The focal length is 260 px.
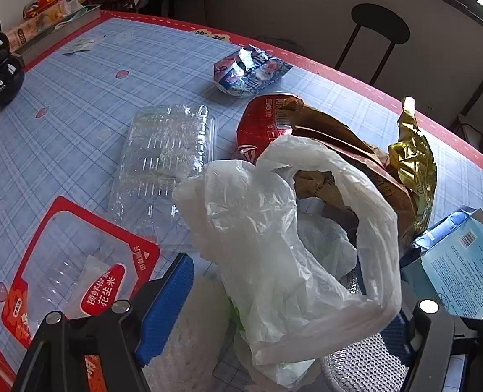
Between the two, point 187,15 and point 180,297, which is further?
point 187,15

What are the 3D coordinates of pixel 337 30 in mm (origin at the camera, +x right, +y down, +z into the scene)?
(415, -753, 933)

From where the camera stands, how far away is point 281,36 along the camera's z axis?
1.076 meters

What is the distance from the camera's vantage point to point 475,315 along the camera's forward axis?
159 millimetres

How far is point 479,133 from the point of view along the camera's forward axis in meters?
0.840

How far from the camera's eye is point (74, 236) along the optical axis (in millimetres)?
230

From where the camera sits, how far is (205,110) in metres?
0.297

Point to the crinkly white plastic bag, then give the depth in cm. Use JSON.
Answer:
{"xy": [287, 243], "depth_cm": 11.1}

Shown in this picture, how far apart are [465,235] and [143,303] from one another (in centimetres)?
33.2

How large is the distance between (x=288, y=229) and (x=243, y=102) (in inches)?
10.51

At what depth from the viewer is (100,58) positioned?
16.10 inches

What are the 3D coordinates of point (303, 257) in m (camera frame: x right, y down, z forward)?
(0.025, 0.025, 0.103)

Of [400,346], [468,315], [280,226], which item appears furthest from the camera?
[468,315]

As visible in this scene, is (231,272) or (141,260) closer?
(231,272)

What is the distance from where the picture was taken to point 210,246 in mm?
146

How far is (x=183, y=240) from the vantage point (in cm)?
23.5

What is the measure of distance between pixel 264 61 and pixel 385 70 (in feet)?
3.222

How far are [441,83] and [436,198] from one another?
1064 millimetres
